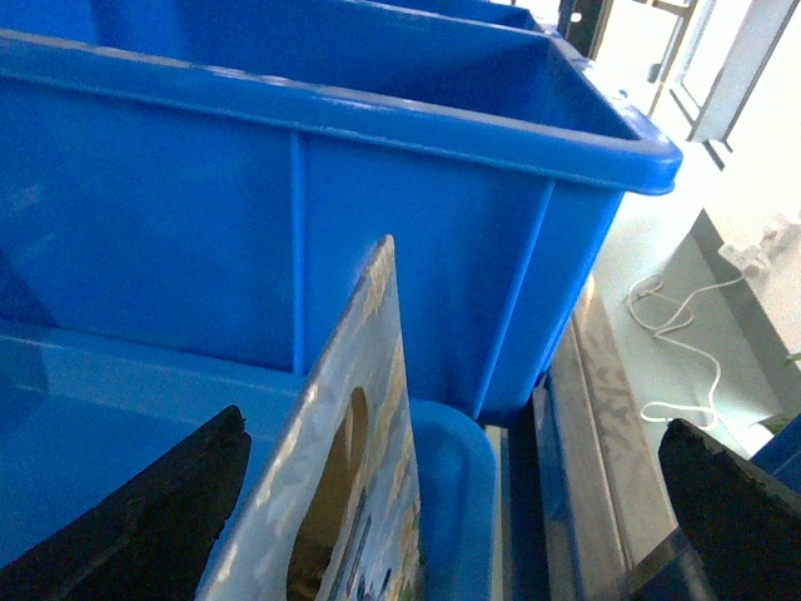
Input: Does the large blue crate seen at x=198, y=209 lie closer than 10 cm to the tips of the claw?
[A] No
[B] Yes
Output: A
